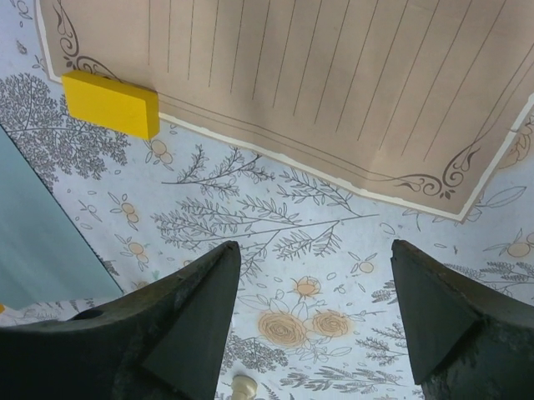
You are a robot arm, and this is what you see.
Question: What would the yellow block at [118, 106] measure tip to tip?
Answer: About 5.2 centimeters.

Question: How much is the width of the yellow block at [118, 106]?
Answer: About 2.6 centimeters.

